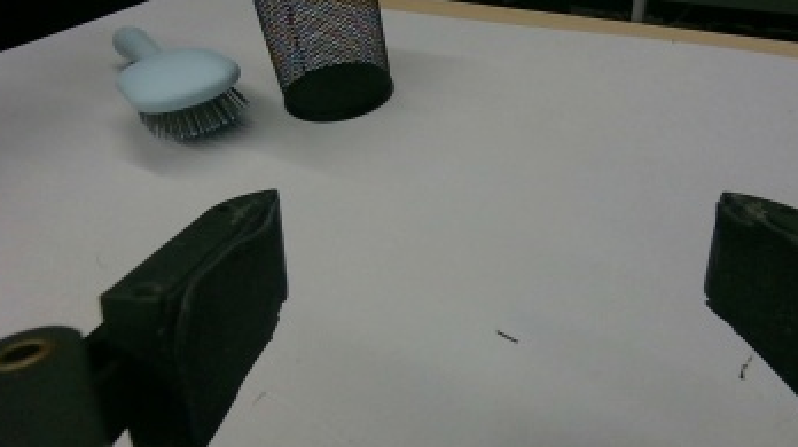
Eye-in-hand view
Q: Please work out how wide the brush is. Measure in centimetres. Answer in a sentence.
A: From the image, the width of the brush is estimated at 8.7 centimetres.
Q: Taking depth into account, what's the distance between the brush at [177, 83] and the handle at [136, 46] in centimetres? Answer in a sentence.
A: The direct distance between the brush at [177, 83] and the handle at [136, 46] works out to 14.5 centimetres.
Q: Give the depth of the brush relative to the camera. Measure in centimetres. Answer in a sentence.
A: The brush has a depth from the camera of 31.7 centimetres.
